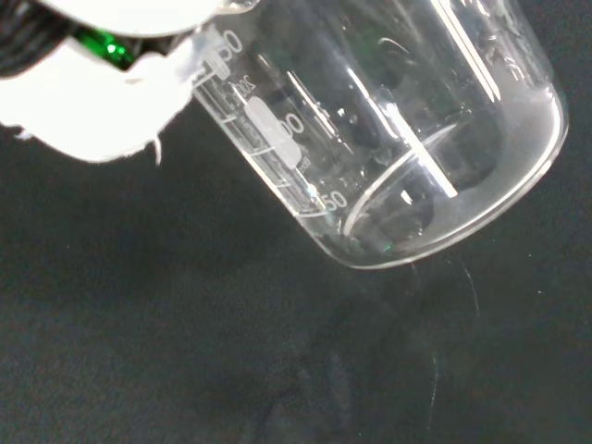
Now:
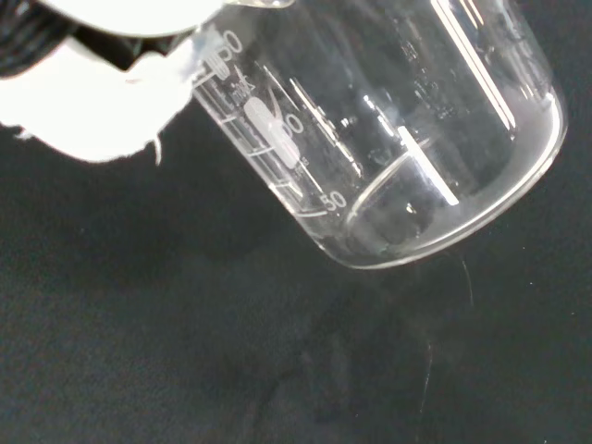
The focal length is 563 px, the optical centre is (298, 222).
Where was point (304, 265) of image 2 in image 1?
[299, 277]
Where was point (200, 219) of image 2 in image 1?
[189, 233]
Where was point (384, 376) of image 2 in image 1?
[387, 392]
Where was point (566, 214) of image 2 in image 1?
[573, 218]
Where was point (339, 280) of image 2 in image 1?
[336, 293]
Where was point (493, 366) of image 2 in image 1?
[502, 380]
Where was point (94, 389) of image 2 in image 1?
[83, 412]
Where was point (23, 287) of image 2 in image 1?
[8, 307]
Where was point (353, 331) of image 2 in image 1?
[353, 346]
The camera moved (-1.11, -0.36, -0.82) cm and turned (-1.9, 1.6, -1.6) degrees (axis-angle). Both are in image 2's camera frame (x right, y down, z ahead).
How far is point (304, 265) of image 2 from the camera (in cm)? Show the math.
In image 1: (299, 277)
Lens distortion: small
Without the rotation = (299, 277) rotated by (1.9, -1.6, 1.6) degrees = (282, 258)
Shift in x = 282 − 304 = -22 px
Pixels from centre = 282 − 298 = -16 px
Depth = (focal length × move right − pixels from centre × move ahead) / shift = (563 × (-1.11) − (-16) × (-0.82)) / (-22) = (-624.93 − 13.12) / (-22) = -638.05 / (-22) = 29.0 cm
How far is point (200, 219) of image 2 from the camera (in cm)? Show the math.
In image 1: (189, 233)
Lens distortion: small
Without the rotation = (189, 233) rotated by (1.9, -1.6, 1.6) degrees = (173, 211)
Shift in x = 173 − 200 = -27 px
Pixels from centre = 173 − 298 = -125 px
Depth = (focal length × move right − pixels from centre × move ahead) / shift = (563 × (-1.11) − (-125) × (-0.82)) / (-27) = (-624.93 − 102.5) / (-27) = -727.43 / (-27) = 26.9 cm
